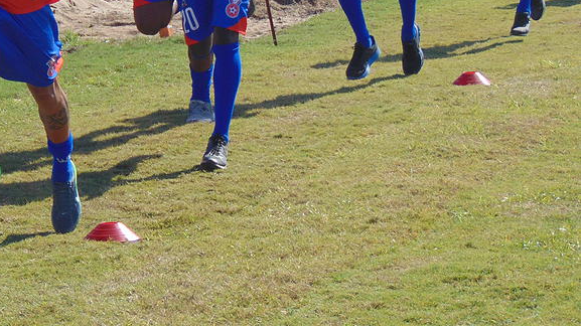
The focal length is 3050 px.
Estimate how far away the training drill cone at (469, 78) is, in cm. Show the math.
Edges: (453, 82), (490, 82)
Physical size ~ 19.4 cm
Size in the image = 490 - 453 = 37 px
Depth = focal length * physical size / size in the image = 3050 * 19.4 / 37 = 1599.2 cm
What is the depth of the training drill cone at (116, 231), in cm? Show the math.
Edges: (85, 235), (140, 238)
Physical size ~ 19.3 cm
Size in the image = sqrt((140 - 85)**2 + (238 - 235)**2) = 55 px
Depth = focal length * physical size / size in the image = 3050 * 19.3 / 55 = 1070.3 cm
